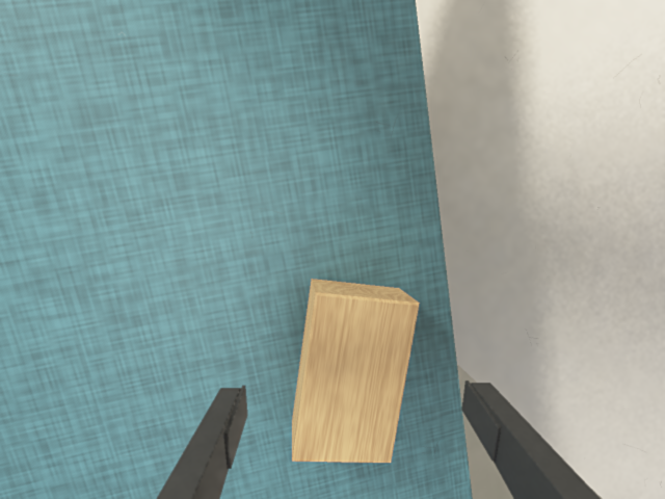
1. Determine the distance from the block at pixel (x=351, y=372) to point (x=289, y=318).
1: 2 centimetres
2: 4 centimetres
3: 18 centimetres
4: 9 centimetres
2
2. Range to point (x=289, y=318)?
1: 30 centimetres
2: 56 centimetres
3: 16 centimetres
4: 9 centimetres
3
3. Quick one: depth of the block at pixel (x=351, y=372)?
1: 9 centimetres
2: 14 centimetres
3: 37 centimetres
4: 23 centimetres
2
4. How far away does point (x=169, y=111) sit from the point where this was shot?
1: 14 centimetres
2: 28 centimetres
1
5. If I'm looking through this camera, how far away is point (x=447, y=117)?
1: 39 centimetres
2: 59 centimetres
1
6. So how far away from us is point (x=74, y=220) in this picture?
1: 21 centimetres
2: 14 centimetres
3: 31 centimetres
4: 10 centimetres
2
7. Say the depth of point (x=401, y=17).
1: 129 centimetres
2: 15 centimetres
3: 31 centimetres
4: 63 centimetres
2
